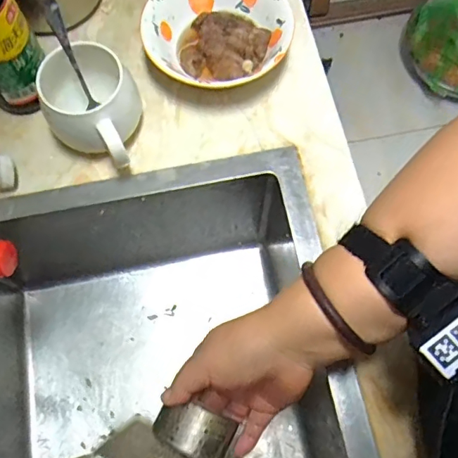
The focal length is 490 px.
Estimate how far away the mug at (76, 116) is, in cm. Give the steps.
Edges: (87, 40), (87, 154)
Physical size ≈ 10.9 cm
Apparent size = 154 - 40 = 114 px
Distance = focal length × physical size / apparent size = 490 × 10.9 / 114 = 46.9 cm
